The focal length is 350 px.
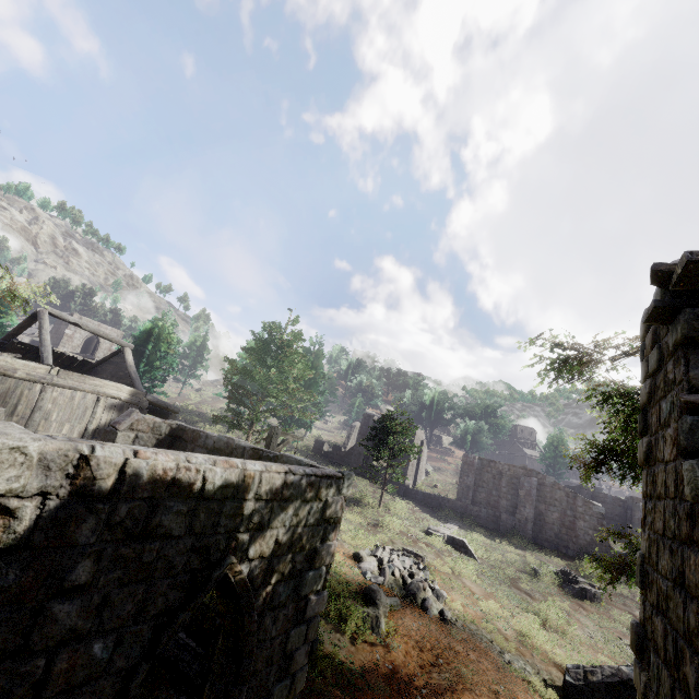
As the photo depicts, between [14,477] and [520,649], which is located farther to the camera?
[520,649]

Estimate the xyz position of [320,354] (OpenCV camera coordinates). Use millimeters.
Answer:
(-2601, 442, 31406)

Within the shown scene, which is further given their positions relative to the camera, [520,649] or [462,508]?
[462,508]

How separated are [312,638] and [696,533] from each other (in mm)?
6197

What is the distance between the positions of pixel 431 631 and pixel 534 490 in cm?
2269

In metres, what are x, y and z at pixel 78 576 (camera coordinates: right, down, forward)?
(-2.46, 2.05, 3.17)

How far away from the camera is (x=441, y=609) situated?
44.0 feet

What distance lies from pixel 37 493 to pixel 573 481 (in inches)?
2925

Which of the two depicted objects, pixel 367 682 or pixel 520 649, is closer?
pixel 367 682

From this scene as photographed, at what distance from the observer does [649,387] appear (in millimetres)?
5129

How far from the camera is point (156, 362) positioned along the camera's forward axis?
3092cm

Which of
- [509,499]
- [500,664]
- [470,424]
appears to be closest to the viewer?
[500,664]

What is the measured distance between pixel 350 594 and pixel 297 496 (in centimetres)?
868

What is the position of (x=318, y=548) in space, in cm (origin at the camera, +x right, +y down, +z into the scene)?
(-57, 363, 637)

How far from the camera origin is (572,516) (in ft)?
93.5

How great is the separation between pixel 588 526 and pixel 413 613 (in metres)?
23.3

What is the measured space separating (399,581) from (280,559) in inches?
441

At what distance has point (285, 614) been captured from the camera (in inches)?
228

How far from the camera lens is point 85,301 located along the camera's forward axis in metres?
71.6

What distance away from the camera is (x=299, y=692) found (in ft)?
20.7

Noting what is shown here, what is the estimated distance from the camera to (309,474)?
6.07 meters

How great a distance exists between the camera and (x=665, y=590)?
3816 mm

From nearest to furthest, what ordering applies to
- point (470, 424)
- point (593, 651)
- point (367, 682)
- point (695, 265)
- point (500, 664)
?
point (695, 265) < point (367, 682) < point (500, 664) < point (593, 651) < point (470, 424)
